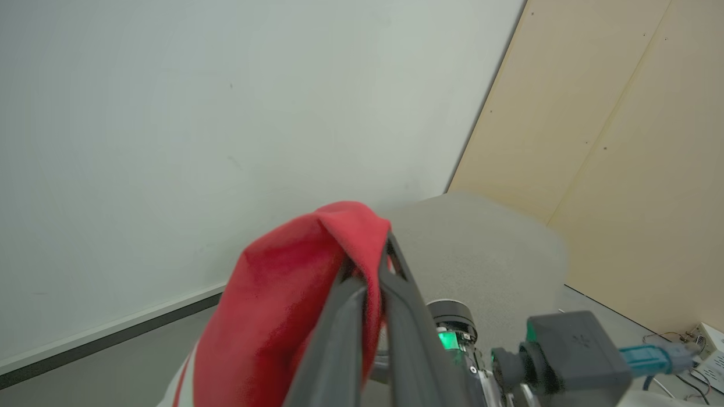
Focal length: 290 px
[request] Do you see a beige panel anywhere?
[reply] yes
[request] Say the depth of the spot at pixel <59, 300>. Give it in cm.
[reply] 51cm
